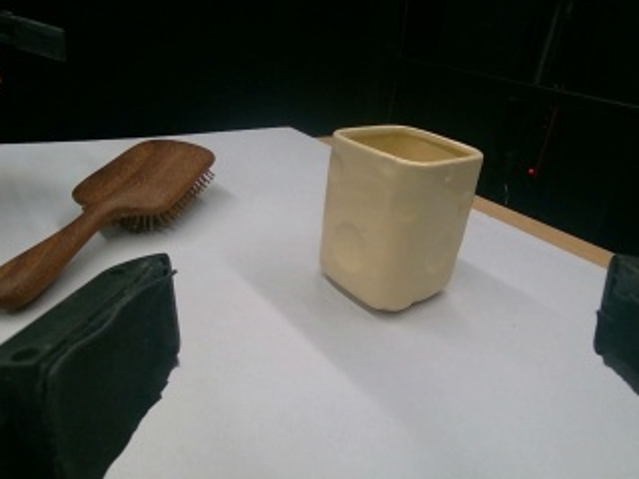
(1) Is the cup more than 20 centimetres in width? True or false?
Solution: false
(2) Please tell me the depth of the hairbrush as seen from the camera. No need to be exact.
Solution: 32 centimetres
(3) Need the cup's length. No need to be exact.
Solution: 14 centimetres
